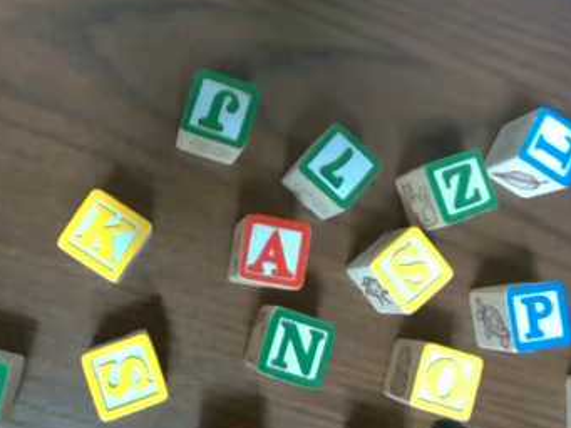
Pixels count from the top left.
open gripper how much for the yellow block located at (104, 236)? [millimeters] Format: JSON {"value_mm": 30}
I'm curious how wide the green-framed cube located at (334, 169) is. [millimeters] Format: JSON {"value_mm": 39}
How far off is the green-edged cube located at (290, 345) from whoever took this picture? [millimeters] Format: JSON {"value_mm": 237}
